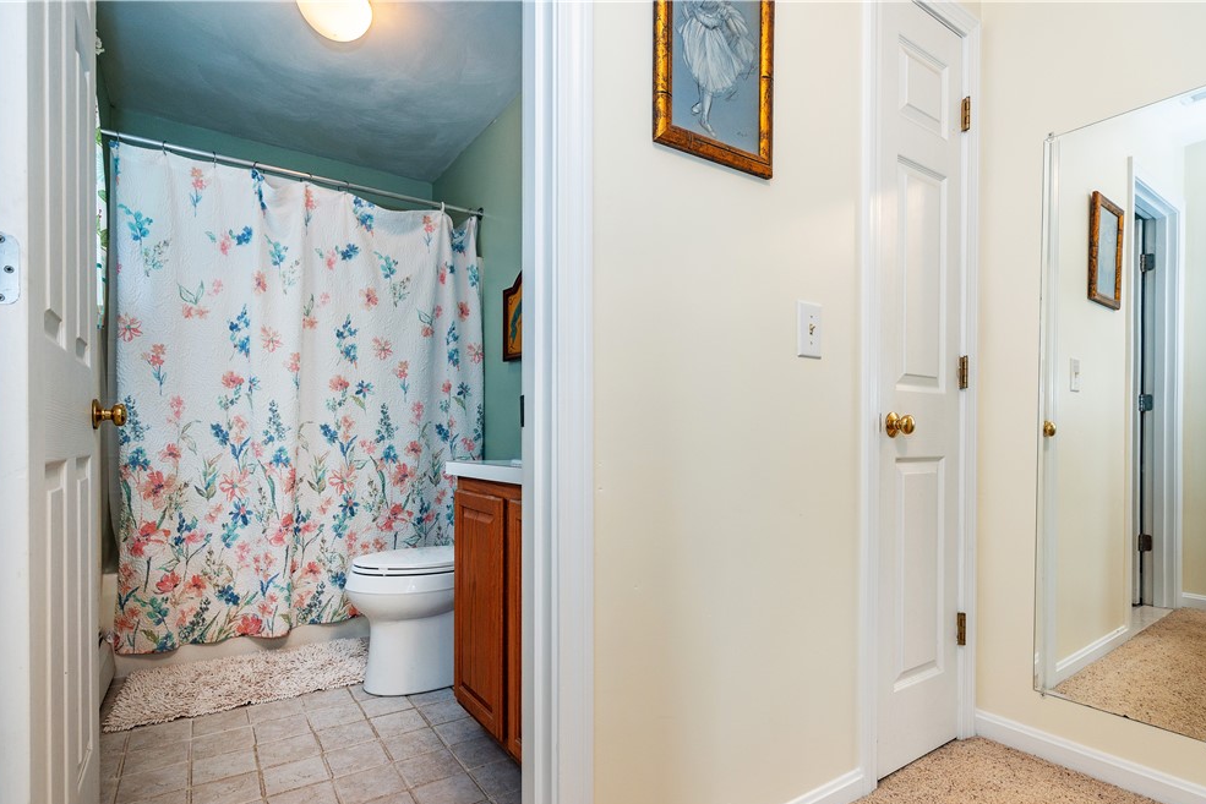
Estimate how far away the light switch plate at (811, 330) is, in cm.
134.7
